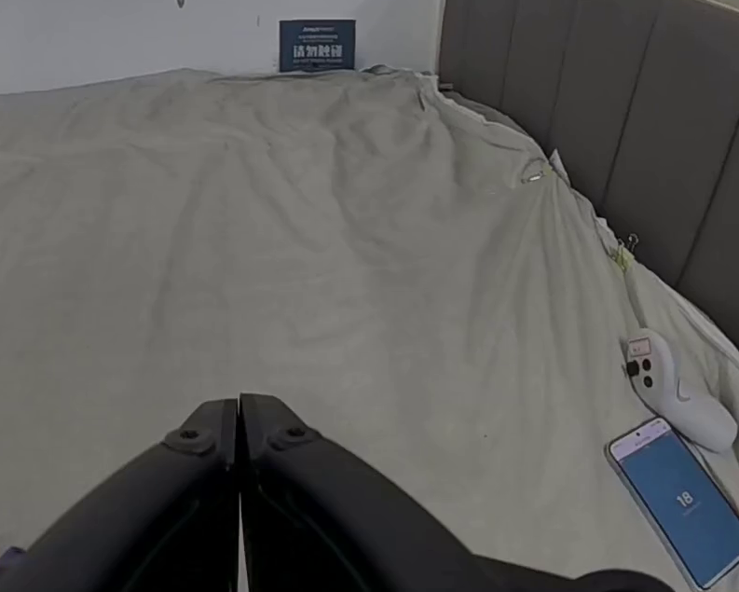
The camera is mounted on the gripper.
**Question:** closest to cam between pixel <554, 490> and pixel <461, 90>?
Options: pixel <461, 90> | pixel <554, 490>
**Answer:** pixel <554, 490>

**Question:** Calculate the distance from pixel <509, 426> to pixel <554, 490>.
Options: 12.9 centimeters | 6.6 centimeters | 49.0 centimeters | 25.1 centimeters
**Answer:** 6.6 centimeters

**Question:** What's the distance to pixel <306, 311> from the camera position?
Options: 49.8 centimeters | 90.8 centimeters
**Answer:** 49.8 centimeters

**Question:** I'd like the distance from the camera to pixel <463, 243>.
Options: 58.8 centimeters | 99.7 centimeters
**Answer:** 58.8 centimeters

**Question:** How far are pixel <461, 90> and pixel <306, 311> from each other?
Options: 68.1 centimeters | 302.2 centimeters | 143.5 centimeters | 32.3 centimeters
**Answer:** 68.1 centimeters

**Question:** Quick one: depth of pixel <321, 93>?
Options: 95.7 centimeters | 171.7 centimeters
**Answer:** 95.7 centimeters

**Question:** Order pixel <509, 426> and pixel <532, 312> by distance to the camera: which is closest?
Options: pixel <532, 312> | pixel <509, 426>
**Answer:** pixel <509, 426>

